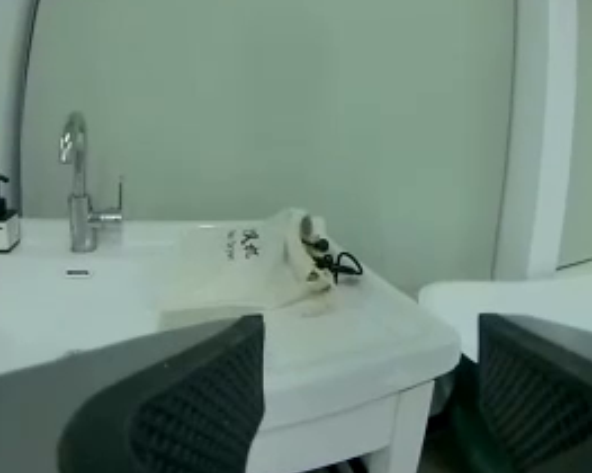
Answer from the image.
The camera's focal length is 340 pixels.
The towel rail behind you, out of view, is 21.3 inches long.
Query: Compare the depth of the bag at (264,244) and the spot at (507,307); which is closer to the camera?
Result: the bag at (264,244)
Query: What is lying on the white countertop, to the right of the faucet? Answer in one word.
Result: Bag
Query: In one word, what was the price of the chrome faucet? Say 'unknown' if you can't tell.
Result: Unknown
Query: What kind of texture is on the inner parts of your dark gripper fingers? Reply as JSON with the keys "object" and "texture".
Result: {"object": "gripper fingers", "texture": "crosshatched grid"}
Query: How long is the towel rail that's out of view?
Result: The towel rail is 21.3 inches long.
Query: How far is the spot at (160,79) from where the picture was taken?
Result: around 79.5cm
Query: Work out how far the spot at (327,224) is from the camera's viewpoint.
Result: around 101.3cm
